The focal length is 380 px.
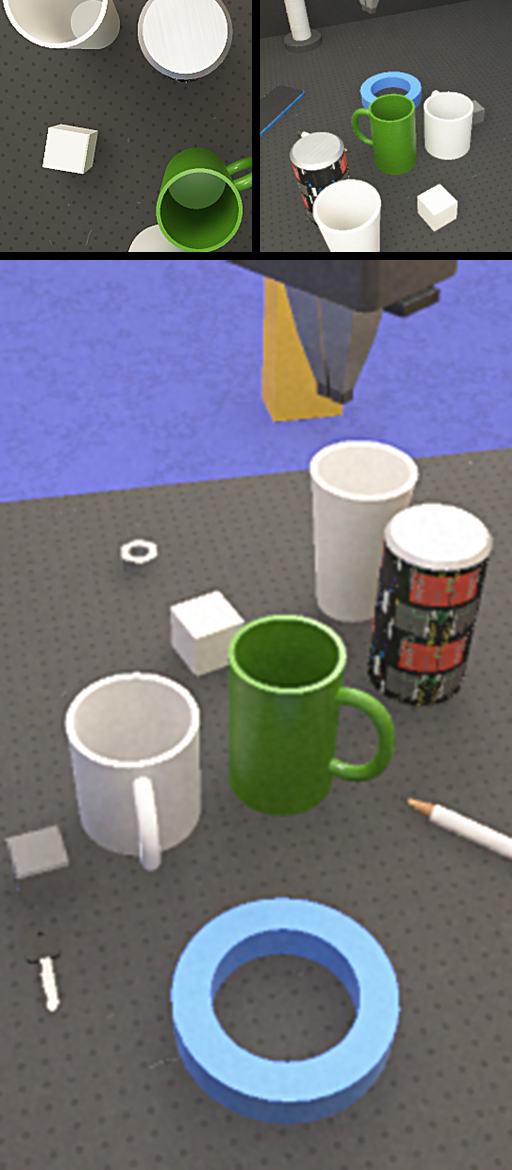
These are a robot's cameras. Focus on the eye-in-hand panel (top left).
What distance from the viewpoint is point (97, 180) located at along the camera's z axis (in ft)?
1.33

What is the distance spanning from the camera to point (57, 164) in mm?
373

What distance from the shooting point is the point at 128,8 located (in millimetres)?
385

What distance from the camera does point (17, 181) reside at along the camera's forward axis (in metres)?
0.42
